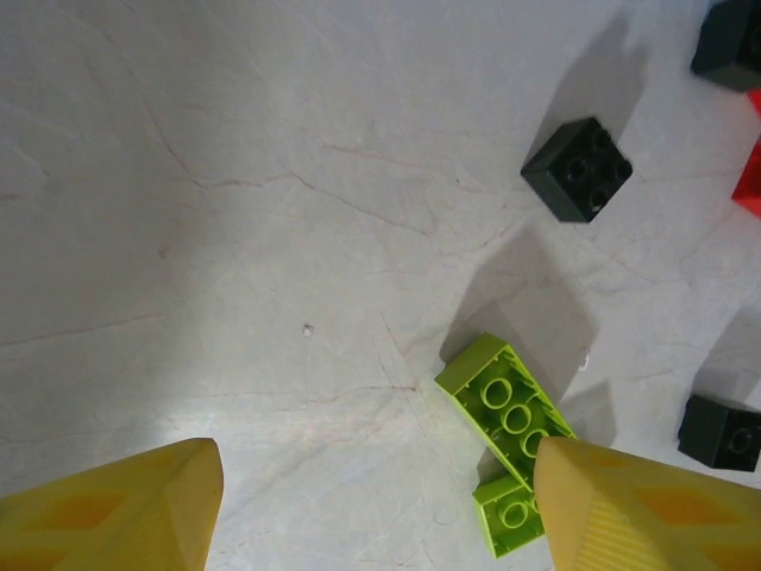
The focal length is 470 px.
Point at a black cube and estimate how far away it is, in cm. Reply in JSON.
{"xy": [579, 169], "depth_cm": 18.7}
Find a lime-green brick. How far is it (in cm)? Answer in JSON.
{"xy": [511, 522], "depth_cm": 21.5}
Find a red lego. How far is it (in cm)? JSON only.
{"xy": [746, 195], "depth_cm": 23.1}
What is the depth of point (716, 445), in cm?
22.9
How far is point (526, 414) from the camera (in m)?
0.197
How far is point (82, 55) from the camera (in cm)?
15.4
